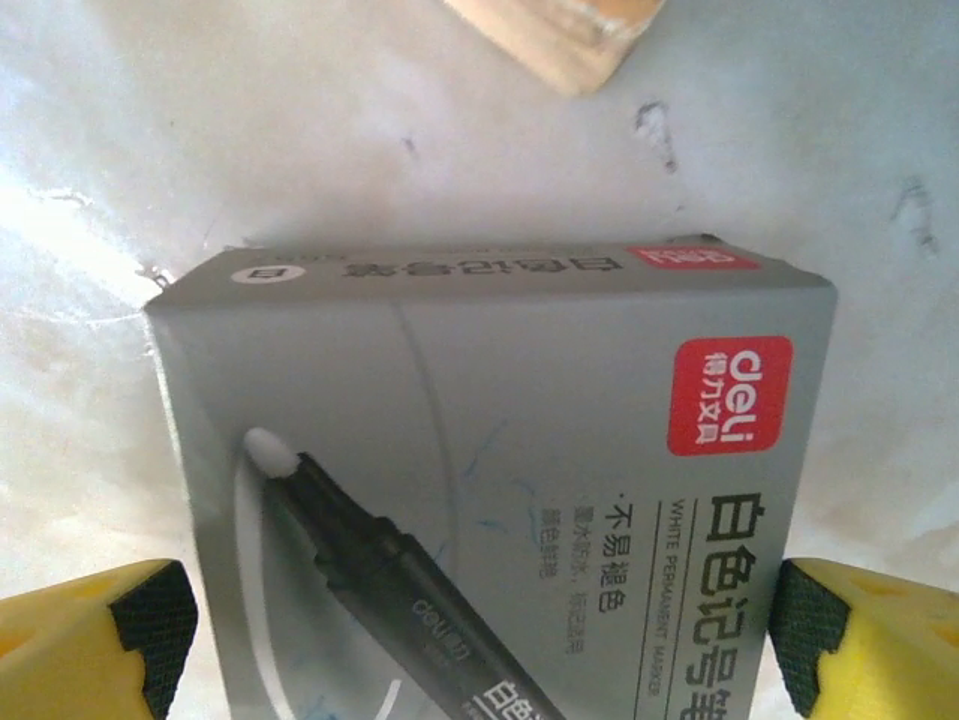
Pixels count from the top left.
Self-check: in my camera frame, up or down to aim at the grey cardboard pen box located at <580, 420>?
up
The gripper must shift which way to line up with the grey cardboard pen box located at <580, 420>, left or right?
right
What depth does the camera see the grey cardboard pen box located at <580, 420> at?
7.7 centimetres
